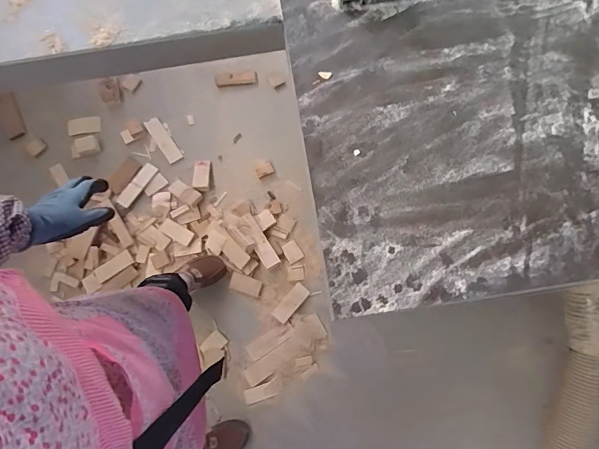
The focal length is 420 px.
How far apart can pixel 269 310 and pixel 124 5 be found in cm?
89.0

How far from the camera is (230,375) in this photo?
1.220m

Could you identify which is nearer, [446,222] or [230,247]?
[446,222]

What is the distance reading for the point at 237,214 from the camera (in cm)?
133.2

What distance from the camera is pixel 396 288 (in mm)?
523

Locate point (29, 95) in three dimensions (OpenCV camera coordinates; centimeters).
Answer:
(-87.7, -41.9, 135.5)

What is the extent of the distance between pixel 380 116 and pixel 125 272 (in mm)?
983

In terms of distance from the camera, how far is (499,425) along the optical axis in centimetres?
119.2

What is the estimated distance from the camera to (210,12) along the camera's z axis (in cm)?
62.7

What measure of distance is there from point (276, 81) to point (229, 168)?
34.6 centimetres

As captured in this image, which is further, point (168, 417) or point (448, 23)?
point (448, 23)

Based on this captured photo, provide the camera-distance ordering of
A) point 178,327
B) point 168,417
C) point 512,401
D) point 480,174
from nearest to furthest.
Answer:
point 168,417, point 480,174, point 178,327, point 512,401

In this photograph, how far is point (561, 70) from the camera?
23.37 inches

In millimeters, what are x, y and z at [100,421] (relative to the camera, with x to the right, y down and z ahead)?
(-164, 163, 343)

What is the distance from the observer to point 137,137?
137.7cm

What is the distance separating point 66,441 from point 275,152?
1199 millimetres

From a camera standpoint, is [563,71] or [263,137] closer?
[563,71]

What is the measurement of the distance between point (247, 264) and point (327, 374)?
409 mm

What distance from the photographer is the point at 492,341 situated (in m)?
1.183

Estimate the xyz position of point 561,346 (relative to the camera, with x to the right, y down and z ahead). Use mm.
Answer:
(735, 343, 1169)

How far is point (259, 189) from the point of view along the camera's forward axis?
136.5cm

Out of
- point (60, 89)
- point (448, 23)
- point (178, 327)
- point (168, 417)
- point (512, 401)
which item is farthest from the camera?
point (60, 89)

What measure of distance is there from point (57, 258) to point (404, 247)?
3.769 feet
